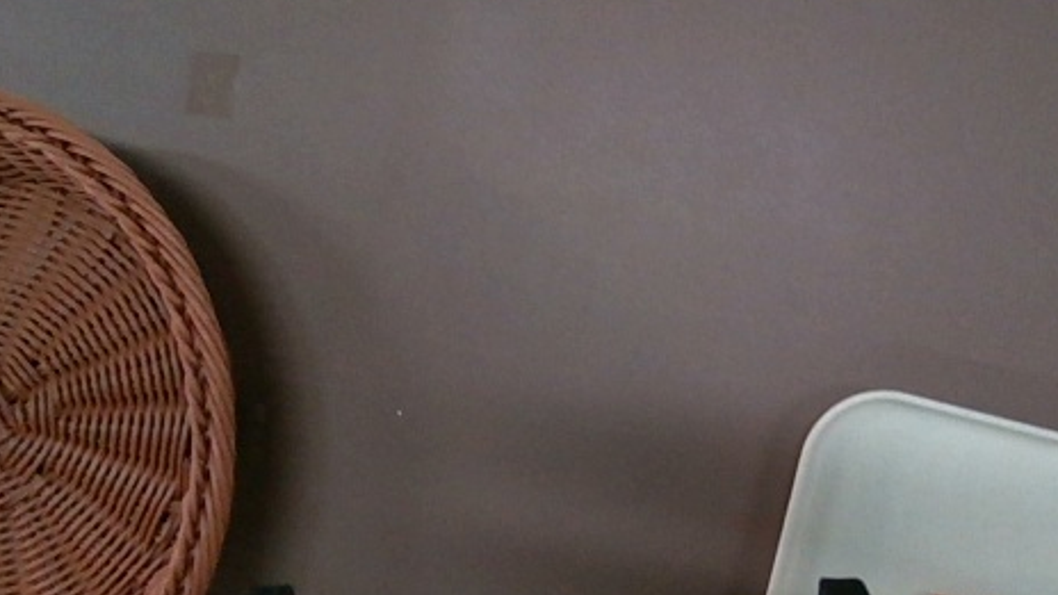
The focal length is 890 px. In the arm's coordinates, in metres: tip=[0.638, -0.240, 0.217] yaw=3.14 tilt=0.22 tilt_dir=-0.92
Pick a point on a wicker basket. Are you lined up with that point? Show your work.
Wicker basket: pixel (55, 381)
Spot straight below the gripper: (657, 398)
Offset right in the image ≈ -0.272 m
Offset up in the image ≈ 0.009 m
Image right, in the arm's axes = (cos(yaw), sin(yaw)) = (cos(3.14), sin(3.14)) = (-1.000, 0.002)
Image up, in the arm's axes = (-sin(yaw), cos(yaw)) = (-0.002, -1.000)
Move = offset right × image right + offset up × image up = -0.272 × (-1.000, 0.002) + 0.009 × (-0.002, -1.000) = (0.272, -0.010) m
Target = tip + move = (0.638, -0.240) + (0.272, -0.010) = (0.910, -0.250) m
Distance to move = √(0.272² + (-0.010)²) = 0.272 m
Lined up (within 0.02 m)? 0.272 ≥ 0.02, so no
